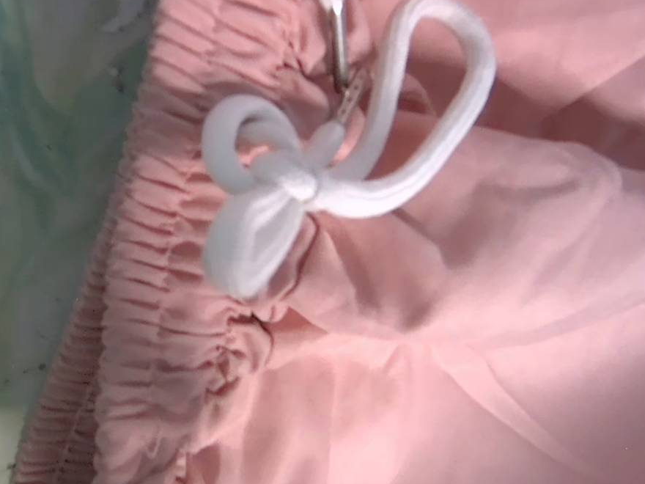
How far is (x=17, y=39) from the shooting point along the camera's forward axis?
80 mm

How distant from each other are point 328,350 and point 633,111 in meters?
0.113

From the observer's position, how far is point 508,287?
0.125m

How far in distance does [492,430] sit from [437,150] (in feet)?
0.407

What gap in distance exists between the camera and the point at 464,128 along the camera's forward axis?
0.108 m

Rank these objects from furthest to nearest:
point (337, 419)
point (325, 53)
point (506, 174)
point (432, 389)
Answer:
point (432, 389) > point (337, 419) > point (506, 174) > point (325, 53)

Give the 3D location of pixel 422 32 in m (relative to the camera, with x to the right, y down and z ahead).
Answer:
(0.020, -0.043, 0.120)

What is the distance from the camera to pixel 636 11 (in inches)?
5.92

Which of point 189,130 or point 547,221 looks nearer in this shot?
point 189,130

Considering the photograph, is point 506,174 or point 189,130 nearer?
point 189,130

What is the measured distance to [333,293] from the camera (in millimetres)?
113

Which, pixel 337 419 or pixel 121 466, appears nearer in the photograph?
pixel 121 466

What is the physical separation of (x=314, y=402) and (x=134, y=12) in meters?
0.104

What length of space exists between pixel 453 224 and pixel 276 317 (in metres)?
0.043

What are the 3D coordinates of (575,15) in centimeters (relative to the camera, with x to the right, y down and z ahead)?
(5.9, -5.2, 14.4)

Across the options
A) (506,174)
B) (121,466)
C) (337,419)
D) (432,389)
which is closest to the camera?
(121,466)

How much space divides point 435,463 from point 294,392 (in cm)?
7.3

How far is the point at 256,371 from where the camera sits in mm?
113

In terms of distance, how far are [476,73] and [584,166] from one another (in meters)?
0.040

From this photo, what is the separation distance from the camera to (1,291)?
0.298 ft

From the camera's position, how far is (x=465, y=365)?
179mm

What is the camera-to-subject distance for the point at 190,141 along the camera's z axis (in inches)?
3.40

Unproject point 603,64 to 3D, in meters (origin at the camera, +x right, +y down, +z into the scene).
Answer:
(0.072, -0.045, 0.159)
